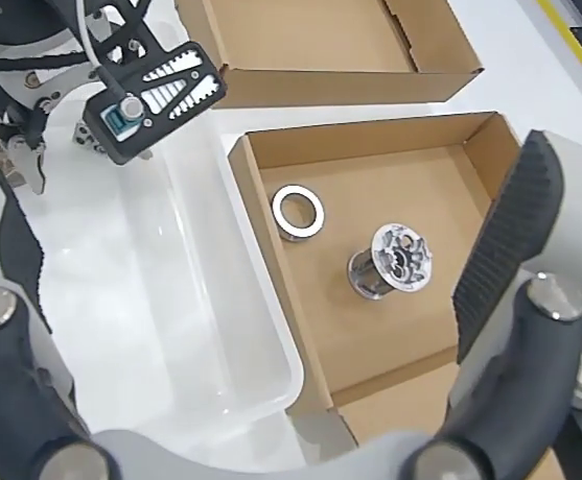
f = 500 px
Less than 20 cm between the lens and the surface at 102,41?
Nope.
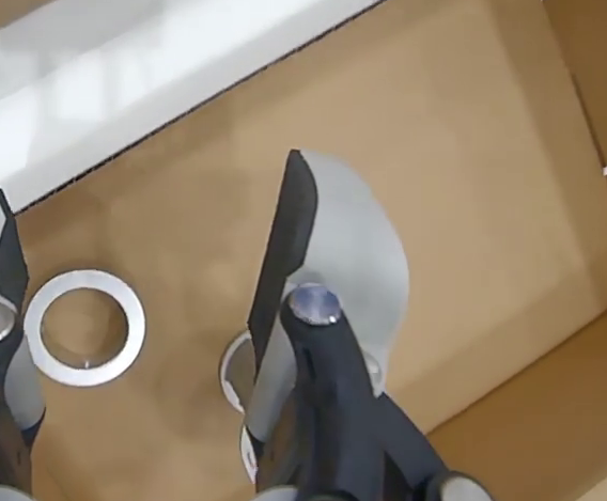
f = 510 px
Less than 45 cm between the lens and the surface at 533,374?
Yep.
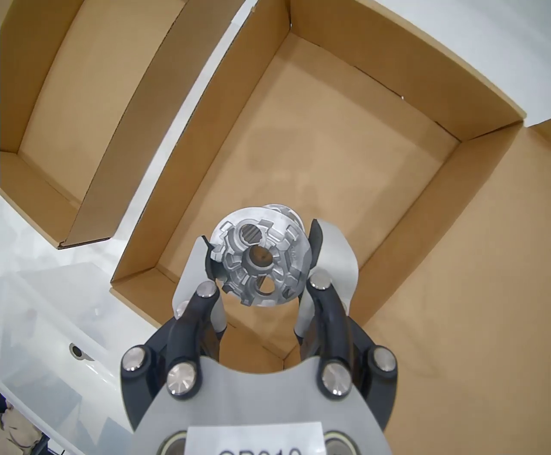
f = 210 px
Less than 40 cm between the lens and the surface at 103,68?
Yep.
